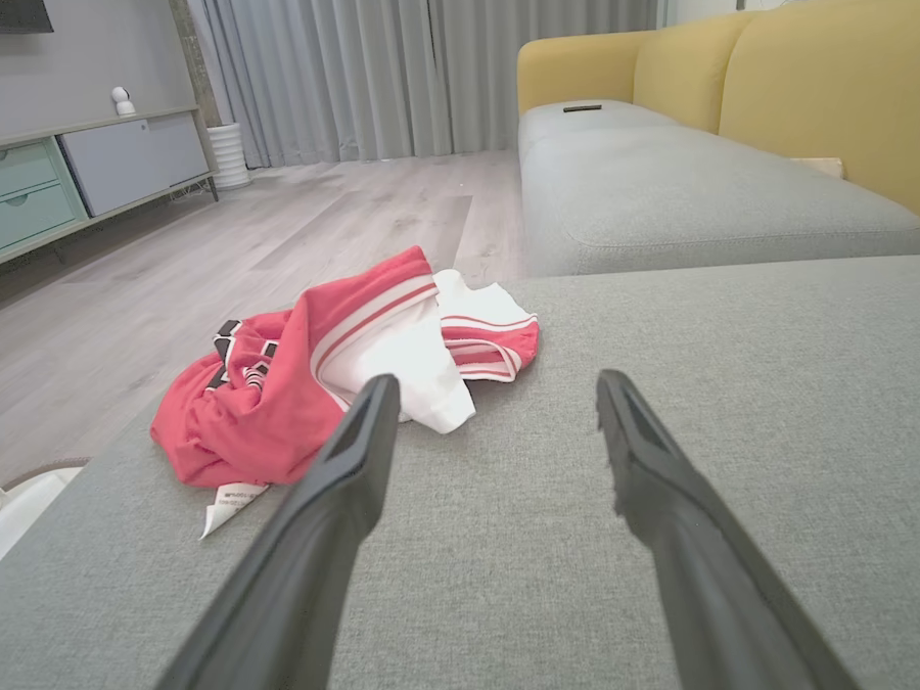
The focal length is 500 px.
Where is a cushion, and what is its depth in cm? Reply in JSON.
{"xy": [647, 197], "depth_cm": 79.9}
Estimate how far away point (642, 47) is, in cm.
257.5
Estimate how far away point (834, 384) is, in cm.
30.3
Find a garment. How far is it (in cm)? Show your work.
Position in the image: (394, 320)
Opposite edges: (161, 446), (516, 305)
Span in the image = sqrt((516 - 161)^2 + (446 - 305)^2) = 382 px
True span ≈ 27.7 cm
Depth = focal length * true span / span in the image = 500 * 27.7 / 382 = 36.3 cm
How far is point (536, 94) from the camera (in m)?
2.829
